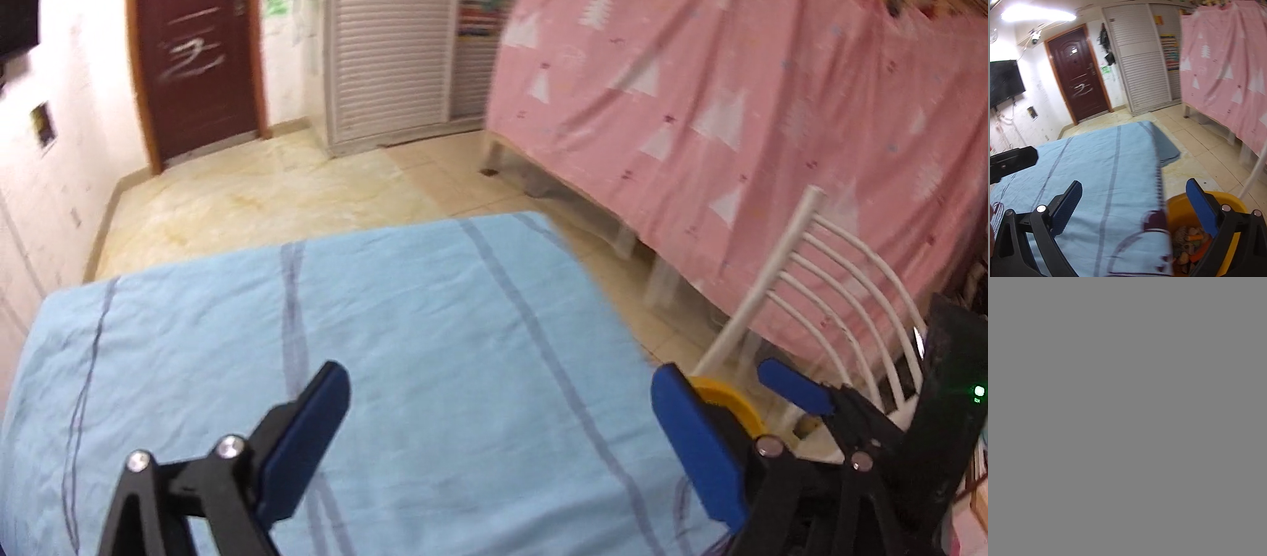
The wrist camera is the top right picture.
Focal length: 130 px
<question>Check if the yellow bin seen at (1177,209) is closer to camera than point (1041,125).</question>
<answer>Yes</answer>
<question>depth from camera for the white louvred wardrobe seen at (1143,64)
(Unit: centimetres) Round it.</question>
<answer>185 cm</answer>
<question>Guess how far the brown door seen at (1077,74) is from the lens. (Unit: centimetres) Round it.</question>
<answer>225 cm</answer>
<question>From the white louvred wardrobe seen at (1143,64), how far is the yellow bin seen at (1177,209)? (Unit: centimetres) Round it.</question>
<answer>209 cm</answer>
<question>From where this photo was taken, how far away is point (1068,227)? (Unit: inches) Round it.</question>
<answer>6 in</answer>
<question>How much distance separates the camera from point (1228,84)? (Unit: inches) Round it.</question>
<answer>34 in</answer>
